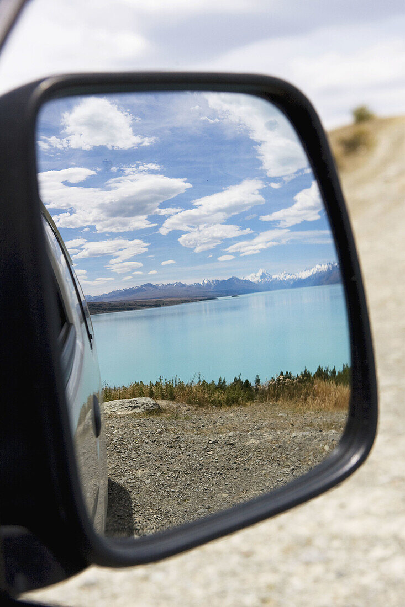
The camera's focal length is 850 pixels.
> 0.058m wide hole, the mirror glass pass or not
Nope
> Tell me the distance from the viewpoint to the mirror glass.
0.372m
